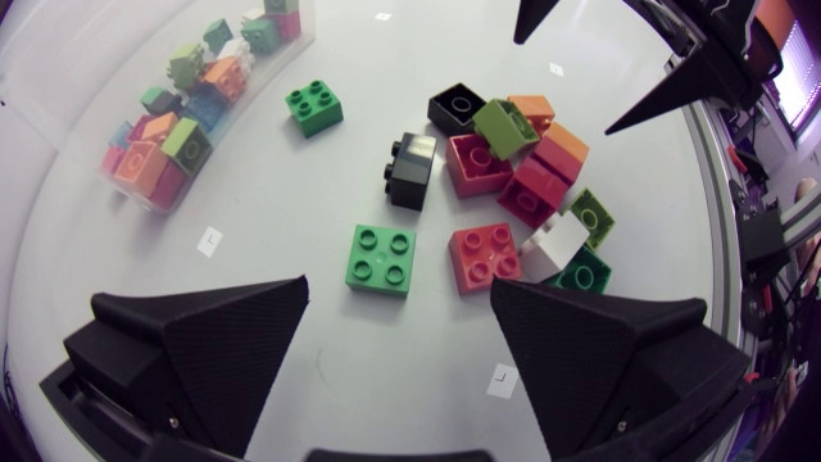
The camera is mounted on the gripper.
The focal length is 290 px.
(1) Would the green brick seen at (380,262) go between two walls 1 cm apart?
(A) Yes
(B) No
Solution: B
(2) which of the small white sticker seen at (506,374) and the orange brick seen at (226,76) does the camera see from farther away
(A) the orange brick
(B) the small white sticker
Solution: A
